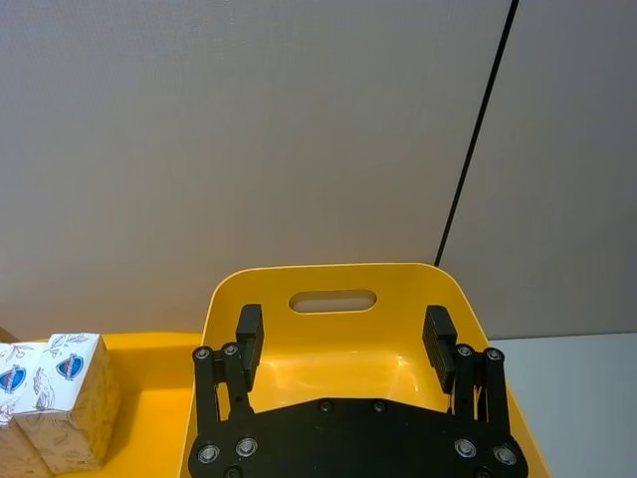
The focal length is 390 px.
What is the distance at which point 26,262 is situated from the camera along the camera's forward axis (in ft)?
1.014

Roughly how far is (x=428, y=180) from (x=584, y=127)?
0.110 meters

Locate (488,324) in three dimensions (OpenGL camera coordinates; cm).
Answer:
(17.7, -9.0, -41.0)

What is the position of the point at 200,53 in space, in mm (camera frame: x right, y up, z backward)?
(-67, 105, -219)

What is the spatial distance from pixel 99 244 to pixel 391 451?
11.00 inches

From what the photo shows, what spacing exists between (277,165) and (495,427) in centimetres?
20.5

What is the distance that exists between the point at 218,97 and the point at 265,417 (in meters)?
0.189

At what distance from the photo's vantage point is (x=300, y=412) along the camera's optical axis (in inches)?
4.66

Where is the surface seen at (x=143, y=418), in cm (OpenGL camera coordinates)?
(-15.6, -15.9, -34.3)

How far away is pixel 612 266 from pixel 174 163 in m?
0.393

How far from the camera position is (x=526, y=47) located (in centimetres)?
22.8

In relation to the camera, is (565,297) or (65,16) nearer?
(65,16)

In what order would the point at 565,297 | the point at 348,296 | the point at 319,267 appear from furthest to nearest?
the point at 565,297
the point at 348,296
the point at 319,267

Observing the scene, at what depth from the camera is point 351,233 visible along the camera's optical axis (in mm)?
316

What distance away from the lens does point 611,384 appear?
1.289 feet

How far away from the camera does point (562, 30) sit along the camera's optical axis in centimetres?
22.4

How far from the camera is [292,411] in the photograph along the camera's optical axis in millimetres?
119

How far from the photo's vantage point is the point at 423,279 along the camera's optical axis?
34.6 cm

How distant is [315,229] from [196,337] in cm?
13.7

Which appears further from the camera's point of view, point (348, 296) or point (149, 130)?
point (348, 296)

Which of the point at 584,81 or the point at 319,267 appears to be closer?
the point at 584,81

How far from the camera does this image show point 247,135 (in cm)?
25.3

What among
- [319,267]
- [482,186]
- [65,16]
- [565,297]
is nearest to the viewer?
[65,16]
